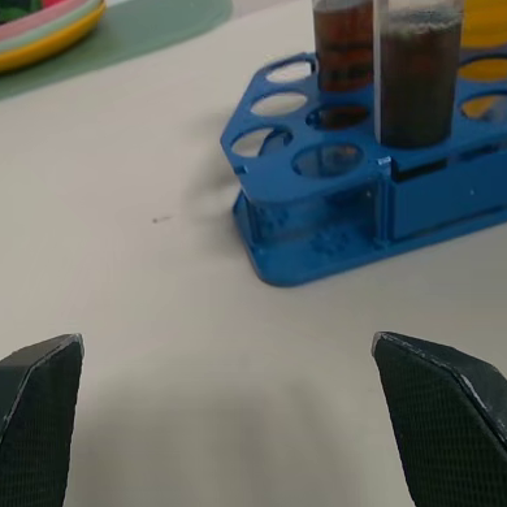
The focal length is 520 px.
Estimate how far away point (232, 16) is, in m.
0.502
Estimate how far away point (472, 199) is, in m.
0.206
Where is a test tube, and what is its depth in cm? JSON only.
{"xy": [416, 24], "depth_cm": 16.7}
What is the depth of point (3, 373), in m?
0.077
